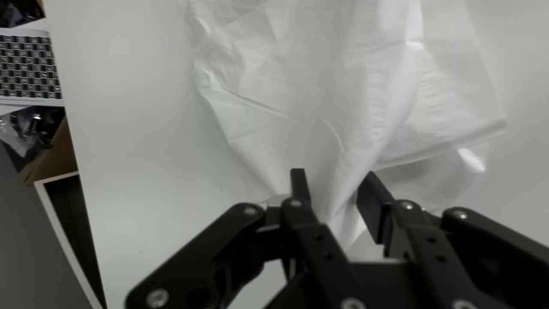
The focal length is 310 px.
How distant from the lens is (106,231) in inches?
17.55

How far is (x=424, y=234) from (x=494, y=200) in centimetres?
14.7

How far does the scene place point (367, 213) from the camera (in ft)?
0.507

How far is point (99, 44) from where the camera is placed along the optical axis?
1.223ft

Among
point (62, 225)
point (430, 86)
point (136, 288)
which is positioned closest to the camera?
point (136, 288)

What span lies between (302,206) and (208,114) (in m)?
0.211

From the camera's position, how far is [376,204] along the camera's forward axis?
0.462 ft

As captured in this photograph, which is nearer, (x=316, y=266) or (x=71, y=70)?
(x=316, y=266)

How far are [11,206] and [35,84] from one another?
484mm

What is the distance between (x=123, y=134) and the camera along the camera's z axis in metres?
0.384

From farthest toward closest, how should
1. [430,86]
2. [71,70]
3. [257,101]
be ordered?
1. [71,70]
2. [257,101]
3. [430,86]

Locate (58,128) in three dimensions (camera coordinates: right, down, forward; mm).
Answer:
(-666, -85, 962)

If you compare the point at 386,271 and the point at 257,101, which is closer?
the point at 386,271

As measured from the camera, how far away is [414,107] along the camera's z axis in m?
0.196

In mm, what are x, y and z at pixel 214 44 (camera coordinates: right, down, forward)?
(-54, -99, 279)

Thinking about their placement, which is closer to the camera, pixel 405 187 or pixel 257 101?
pixel 405 187

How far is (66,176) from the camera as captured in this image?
3.664 feet

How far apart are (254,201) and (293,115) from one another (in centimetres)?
10.2

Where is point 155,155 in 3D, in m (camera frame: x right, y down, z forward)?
(-0.139, -0.001, 0.364)

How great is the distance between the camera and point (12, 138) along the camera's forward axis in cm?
102.4

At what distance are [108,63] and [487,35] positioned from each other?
374mm

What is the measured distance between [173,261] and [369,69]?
133 mm

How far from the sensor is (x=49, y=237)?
1187 mm
